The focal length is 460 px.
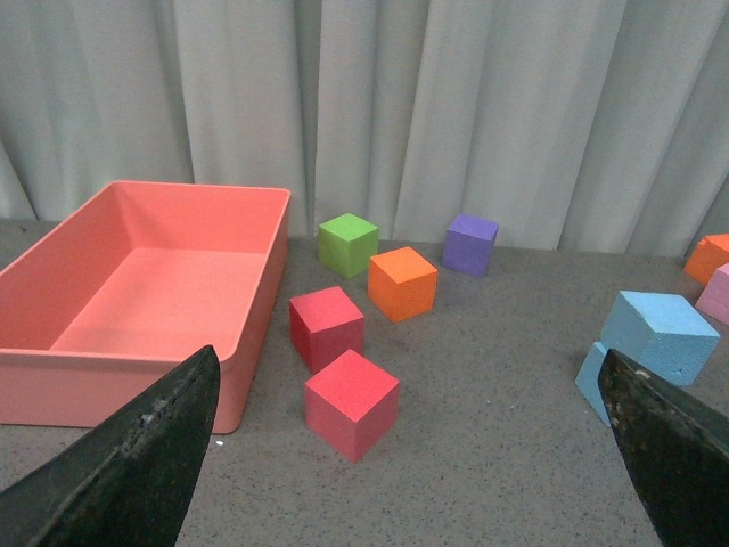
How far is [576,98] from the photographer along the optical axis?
601 millimetres

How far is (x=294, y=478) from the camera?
0.375 meters

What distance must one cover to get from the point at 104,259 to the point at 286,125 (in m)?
0.300

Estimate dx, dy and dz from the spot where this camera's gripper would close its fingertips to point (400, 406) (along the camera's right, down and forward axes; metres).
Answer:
(0.026, 0.105, 0.344)

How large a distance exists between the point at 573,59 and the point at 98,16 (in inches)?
23.50

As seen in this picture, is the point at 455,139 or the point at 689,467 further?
the point at 455,139

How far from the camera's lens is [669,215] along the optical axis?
71.7 centimetres

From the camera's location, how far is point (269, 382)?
0.462 meters

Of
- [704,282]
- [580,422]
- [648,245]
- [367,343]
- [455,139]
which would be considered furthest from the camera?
[648,245]

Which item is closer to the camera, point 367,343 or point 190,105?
point 367,343

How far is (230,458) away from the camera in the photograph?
1.268 feet

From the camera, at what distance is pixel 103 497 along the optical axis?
2.41 inches

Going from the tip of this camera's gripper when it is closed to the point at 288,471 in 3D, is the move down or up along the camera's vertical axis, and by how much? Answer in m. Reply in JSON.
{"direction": "down", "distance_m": 0.142}

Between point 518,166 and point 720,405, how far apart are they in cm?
38.1

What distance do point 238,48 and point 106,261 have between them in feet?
1.065

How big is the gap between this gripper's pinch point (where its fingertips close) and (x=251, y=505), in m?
0.313

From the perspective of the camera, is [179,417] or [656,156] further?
[656,156]

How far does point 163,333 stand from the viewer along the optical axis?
0.515m

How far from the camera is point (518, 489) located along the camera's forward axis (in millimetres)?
378

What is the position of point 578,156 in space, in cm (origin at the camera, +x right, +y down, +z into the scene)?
(30.9, -17.8, 65.1)

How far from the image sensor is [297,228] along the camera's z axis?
0.726 meters

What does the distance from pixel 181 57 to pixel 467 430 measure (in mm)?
571

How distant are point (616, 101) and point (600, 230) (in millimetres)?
196

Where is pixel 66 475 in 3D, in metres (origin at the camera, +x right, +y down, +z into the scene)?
(-0.041, 0.027, 0.062)

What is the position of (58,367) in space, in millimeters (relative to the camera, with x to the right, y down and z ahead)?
(-237, 68, 350)

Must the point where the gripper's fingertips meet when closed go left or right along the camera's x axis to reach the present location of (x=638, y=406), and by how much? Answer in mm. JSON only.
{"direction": "right", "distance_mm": 42}

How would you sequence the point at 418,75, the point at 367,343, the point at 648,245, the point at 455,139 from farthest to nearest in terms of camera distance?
the point at 648,245 > the point at 455,139 > the point at 418,75 > the point at 367,343
